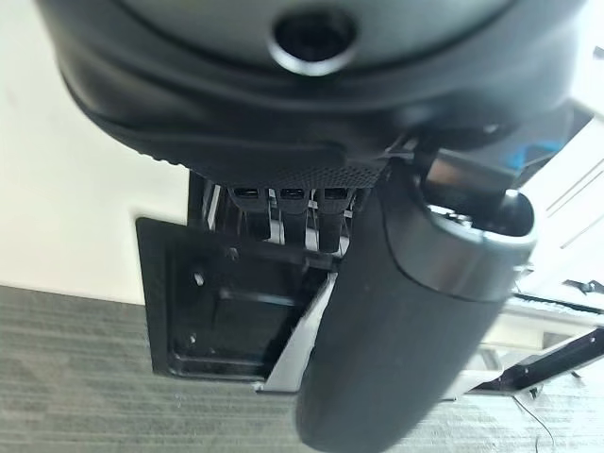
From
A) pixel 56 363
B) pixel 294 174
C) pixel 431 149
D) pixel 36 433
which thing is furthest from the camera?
pixel 56 363

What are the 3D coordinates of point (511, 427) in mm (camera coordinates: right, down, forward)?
(615, 598, 879)

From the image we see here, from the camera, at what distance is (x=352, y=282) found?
0.221 ft

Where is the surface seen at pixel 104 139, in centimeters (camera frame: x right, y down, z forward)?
(-29.3, -13.5, 39.6)

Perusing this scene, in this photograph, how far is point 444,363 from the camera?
0.197ft

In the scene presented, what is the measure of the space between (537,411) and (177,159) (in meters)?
1.330

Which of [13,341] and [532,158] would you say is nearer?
[532,158]

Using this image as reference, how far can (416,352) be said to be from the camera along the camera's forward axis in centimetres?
6.0

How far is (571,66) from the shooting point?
1.78 inches

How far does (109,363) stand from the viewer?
2.092ft

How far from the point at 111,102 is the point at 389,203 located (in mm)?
58

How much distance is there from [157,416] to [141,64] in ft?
2.503

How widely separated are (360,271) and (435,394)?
0.033 metres

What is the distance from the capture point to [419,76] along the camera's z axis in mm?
45

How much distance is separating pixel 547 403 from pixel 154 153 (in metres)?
1.397

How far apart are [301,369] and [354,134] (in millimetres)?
266

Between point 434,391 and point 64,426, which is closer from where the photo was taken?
point 434,391

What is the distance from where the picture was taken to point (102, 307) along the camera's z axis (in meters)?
0.707

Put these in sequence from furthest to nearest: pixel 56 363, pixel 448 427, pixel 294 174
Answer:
pixel 448 427 > pixel 56 363 > pixel 294 174

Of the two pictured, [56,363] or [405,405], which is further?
[56,363]

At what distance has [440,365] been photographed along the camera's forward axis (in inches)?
2.38

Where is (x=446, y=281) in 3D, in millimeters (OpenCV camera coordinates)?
(25, 9, 55)

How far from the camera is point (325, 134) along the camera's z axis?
5.7 centimetres
